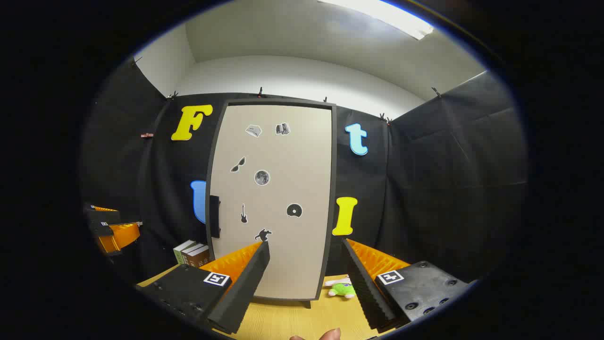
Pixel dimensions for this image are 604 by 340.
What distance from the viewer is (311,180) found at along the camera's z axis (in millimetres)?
436

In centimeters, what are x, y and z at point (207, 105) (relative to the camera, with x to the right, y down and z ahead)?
(-65.1, -52.6, 78.4)

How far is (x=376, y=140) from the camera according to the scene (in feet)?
3.598

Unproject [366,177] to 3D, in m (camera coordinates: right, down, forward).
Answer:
(0.465, 0.031, 1.039)

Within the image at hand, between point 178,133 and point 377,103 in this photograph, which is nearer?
point 178,133

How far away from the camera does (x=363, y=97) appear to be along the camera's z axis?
4.514 feet

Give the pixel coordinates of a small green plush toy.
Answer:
(343,289)

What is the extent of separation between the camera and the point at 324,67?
1305 mm

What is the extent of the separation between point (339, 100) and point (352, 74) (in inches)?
26.37

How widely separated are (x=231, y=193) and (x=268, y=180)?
120 mm

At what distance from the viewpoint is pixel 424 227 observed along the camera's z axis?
1.788 ft

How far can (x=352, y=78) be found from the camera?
140.5cm

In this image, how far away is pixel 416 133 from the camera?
69.6cm

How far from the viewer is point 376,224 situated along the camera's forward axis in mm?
914

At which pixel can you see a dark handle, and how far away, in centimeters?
(214, 216), 37.7 centimeters

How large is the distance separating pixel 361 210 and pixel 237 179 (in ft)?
2.963

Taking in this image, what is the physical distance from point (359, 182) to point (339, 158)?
241 millimetres

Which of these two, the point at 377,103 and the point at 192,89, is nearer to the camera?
the point at 192,89

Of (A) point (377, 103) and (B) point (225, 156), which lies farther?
(A) point (377, 103)
